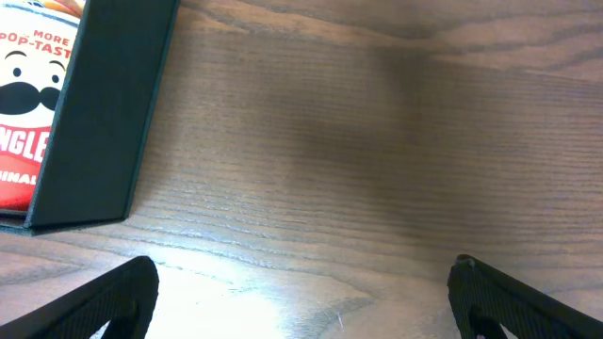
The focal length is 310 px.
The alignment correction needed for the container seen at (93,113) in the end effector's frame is 11.0 cm to the left and 3.1 cm up.
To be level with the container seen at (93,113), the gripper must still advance 8.6 cm.
